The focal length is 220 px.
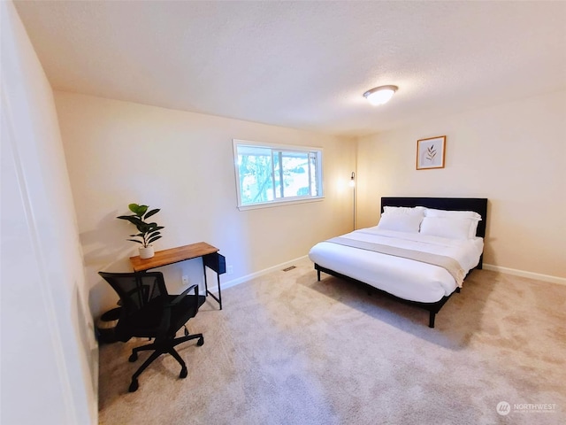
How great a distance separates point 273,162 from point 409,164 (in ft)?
7.87

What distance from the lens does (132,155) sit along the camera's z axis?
2.35 m

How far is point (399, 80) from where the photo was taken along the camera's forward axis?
82.3 inches

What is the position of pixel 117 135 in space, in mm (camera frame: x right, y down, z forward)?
(-1671, -780, 2254)

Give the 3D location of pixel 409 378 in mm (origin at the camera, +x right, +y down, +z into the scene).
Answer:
(899, 1183, 1596)

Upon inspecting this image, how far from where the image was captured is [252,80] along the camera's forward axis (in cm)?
196

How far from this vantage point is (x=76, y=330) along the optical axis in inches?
52.7

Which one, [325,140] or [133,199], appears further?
[325,140]

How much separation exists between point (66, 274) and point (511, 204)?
185 inches

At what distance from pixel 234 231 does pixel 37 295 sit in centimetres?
230

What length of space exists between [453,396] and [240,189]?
9.33 ft

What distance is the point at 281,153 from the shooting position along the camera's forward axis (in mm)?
3619

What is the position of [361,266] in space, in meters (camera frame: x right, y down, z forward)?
(0.86, 0.59, 2.45)

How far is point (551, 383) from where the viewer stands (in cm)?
149

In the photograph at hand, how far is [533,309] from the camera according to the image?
2.29 meters

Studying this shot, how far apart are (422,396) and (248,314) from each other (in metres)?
1.64

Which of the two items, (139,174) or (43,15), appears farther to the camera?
(139,174)

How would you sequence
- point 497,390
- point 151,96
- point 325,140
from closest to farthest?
point 497,390
point 151,96
point 325,140

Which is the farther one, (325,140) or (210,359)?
(325,140)

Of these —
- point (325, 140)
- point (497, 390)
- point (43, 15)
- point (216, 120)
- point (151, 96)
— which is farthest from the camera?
point (325, 140)

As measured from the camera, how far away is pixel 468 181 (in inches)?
131

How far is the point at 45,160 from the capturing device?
52.7 inches

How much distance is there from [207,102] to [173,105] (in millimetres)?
392
